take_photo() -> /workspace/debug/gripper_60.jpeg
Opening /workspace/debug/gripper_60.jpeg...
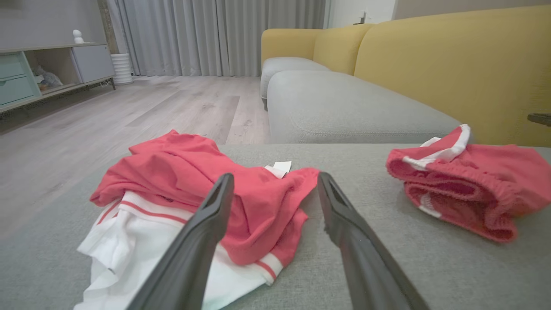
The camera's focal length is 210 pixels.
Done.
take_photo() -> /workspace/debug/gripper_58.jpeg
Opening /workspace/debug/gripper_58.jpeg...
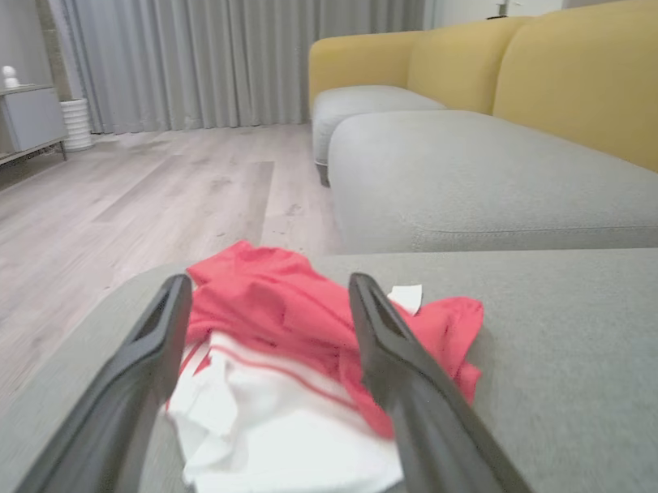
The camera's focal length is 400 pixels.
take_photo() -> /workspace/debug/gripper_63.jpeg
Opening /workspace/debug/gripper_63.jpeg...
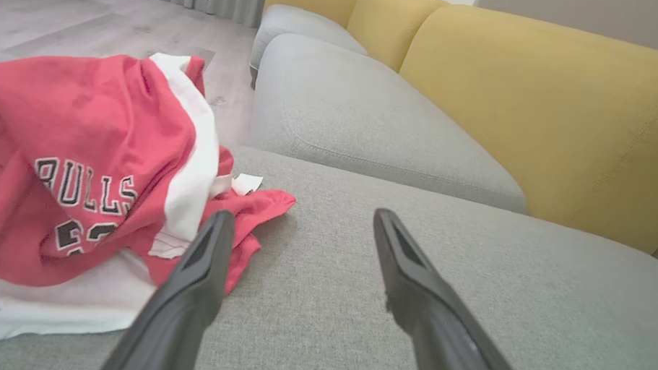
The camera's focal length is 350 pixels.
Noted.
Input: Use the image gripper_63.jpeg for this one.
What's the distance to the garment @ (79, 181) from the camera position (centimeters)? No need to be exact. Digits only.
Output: 17
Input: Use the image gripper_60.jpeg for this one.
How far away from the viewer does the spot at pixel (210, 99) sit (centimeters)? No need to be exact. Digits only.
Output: 209
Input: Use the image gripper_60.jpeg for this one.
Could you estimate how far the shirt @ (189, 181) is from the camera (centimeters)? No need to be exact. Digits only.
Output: 17
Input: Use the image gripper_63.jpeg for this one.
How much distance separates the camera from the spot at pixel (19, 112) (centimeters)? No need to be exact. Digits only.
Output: 15
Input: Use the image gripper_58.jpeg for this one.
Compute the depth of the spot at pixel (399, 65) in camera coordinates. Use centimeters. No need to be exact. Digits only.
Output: 269
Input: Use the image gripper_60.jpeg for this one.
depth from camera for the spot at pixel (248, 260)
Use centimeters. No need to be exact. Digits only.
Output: 16
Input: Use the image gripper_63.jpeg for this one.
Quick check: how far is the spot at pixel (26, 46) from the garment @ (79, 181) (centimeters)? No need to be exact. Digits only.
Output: 175
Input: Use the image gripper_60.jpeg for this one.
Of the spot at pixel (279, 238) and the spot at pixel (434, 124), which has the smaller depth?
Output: spot at pixel (279, 238)
